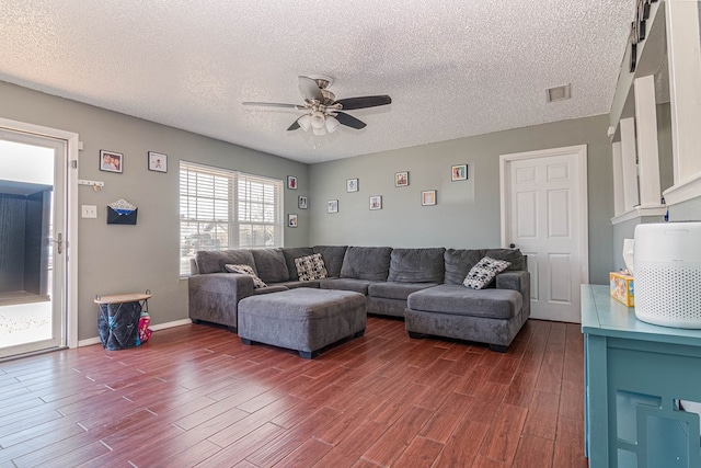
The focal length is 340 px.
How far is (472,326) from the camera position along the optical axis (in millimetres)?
3227

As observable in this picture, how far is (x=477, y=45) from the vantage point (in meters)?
2.50

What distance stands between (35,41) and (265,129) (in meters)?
2.28

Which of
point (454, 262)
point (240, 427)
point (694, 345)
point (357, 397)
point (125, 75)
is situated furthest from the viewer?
point (454, 262)

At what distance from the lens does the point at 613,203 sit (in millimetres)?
3850

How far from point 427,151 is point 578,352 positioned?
3.19 m

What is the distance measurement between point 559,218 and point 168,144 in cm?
494

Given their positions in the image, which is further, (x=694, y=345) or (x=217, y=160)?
(x=217, y=160)

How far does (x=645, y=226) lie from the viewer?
39.6 inches

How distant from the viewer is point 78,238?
3.44m

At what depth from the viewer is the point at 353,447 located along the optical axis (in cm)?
170

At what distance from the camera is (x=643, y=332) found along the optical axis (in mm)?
897

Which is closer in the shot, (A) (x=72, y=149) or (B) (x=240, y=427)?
(B) (x=240, y=427)

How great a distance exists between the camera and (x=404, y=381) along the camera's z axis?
2480mm

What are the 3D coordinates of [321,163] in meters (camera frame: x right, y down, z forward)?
(-0.53, -1.29, 6.26)

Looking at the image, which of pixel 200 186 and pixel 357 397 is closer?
pixel 357 397

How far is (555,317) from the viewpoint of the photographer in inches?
165

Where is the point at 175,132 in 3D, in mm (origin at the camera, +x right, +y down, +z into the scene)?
(-2212, -1290, 4301)

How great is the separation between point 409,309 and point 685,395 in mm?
2762

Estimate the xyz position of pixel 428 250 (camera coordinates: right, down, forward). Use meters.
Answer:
(1.09, 0.23, 4.73)

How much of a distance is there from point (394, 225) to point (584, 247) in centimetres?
251

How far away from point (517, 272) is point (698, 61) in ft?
9.48

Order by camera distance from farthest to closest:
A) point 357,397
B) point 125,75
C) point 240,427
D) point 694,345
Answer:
point 125,75, point 357,397, point 240,427, point 694,345
